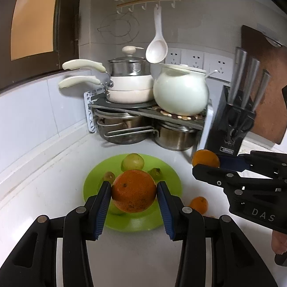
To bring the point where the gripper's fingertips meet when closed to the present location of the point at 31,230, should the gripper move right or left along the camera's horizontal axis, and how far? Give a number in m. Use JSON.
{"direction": "left", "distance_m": 0.051}

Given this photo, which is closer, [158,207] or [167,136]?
[158,207]

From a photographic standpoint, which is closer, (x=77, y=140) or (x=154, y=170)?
(x=154, y=170)

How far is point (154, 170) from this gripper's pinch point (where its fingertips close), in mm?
189

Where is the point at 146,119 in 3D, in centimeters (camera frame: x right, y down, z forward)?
(1.1, -7.7, 43.2)

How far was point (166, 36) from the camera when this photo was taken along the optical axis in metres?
0.39

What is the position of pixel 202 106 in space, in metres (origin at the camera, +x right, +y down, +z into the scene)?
(0.153, -0.096, 0.315)

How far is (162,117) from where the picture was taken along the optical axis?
342mm

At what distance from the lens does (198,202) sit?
23.5 centimetres

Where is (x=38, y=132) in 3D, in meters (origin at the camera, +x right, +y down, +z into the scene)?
(-0.311, -0.037, 0.317)

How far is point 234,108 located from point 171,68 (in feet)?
0.55

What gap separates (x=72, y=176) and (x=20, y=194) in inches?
6.69

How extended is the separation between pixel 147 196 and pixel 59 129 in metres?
0.41

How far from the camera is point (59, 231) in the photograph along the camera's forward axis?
54mm

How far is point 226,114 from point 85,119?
471mm

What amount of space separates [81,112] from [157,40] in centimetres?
36.6

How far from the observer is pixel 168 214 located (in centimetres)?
7.7

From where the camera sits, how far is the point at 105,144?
0.45m

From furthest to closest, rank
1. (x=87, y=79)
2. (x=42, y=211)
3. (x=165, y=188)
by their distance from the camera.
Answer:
(x=87, y=79), (x=42, y=211), (x=165, y=188)

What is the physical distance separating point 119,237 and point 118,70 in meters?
0.43

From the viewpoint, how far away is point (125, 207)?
0.339 feet

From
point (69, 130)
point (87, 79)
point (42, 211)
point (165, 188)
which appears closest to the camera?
point (165, 188)

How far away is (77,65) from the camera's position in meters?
0.30

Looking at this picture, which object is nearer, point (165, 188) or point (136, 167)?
point (165, 188)

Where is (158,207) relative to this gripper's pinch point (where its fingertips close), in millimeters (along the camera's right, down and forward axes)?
(42, 89, 123)

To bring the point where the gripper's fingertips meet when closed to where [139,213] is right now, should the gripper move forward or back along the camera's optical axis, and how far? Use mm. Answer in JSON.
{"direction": "forward", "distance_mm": 112}

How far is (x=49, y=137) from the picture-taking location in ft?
1.18
